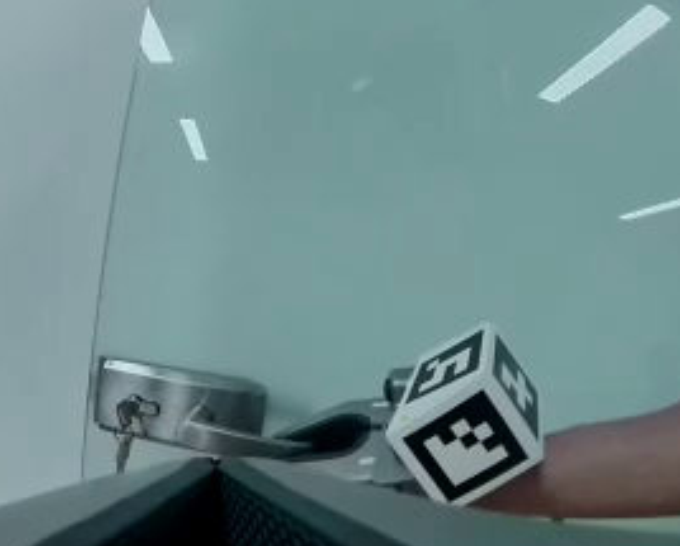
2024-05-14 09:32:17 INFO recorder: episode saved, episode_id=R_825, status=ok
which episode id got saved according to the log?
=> The saved episode id is R_825.
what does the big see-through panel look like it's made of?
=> It looks like it's made of glass.
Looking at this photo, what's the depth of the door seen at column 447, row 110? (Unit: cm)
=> 38.1
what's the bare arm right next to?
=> The arm is next to a white cube with black square markers on it.
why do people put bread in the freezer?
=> Freezing keeps bread from going stale or mouldy for much longer.
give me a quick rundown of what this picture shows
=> A close view of a glass door with a metal lock and handle, keys in the lock, a marker cube near the handle, a person's arm at the right, and ceiling lights reflected in the glass.
